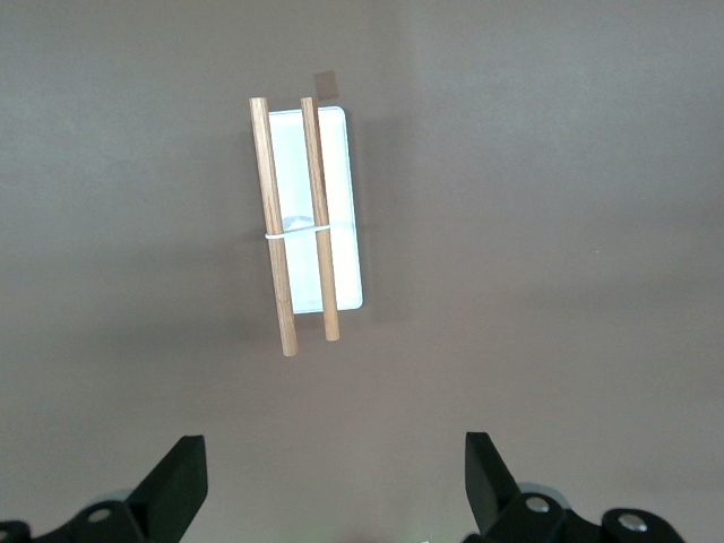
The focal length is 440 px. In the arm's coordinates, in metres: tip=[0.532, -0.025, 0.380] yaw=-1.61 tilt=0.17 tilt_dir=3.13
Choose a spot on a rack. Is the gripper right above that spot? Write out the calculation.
Rack: at (339, 226)
Going straight down, the gripper lands at: (354, 247)
Gap right in the image ≈ -0.018 m
Gap up in the image ≈ 0.025 m
Image right, in the arm's axes = (cos(yaw), sin(yaw)) = (cos(-1.61), sin(-1.61)) = (-0.039, -0.999)
Image up, in the arm's axes = (-sin(yaw), cos(yaw)) = (0.999, -0.039)
Move = gap right × image right + gap up × image up = -0.018 × (-0.039, -0.999) + 0.025 × (0.999, -0.039) = (0.026, 0.017) m
Goal = tip + move = (0.532, -0.025) + (0.026, 0.017) = (0.558, -0.008) m
Length of the move = √(0.026² + 0.017²) = 0.031 m
Lined up (within 0.02 m)? 0.031 ≥ 0.02, so no
